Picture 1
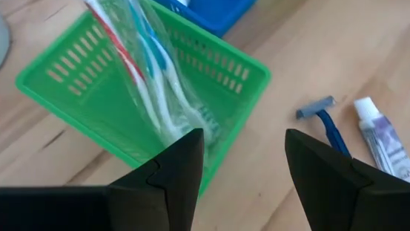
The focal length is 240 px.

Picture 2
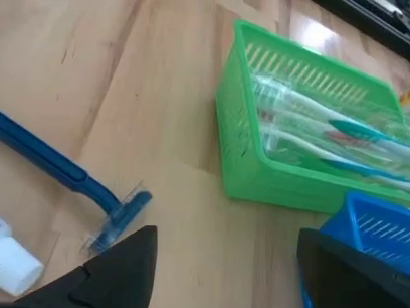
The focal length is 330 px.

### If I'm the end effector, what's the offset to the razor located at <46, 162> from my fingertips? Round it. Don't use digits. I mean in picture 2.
Eight centimetres left / one centimetre up / five centimetres forward

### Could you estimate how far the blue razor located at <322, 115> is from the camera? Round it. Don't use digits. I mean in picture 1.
Twenty-two centimetres

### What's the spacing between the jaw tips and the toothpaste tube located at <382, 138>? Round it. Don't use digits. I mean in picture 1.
Seventeen centimetres

